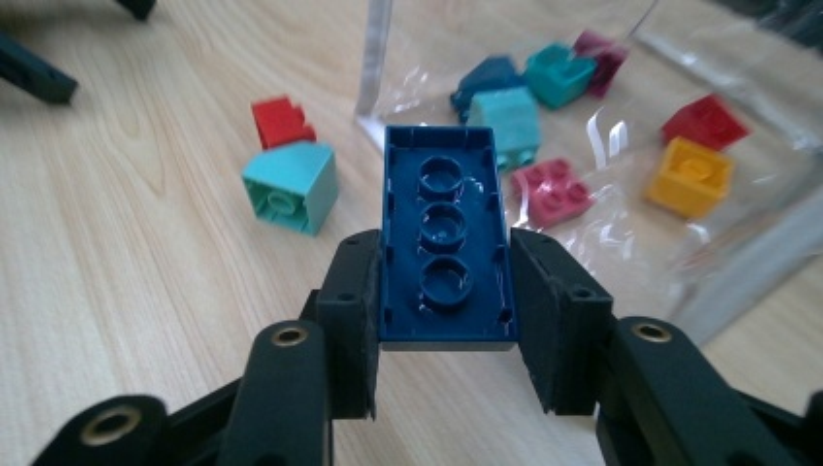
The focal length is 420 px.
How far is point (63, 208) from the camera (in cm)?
20.0
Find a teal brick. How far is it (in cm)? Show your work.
Pixel: (290, 175)
Edges: (245, 188), (336, 188)
Apparent span = 336 - 245 = 91 px
Physical span ≈ 4.1 cm
Depth = focal length · physical span / apparent span = 420 · 4.1 / 91 = 18.9 cm
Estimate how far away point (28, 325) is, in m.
0.167
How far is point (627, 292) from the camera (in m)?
0.197
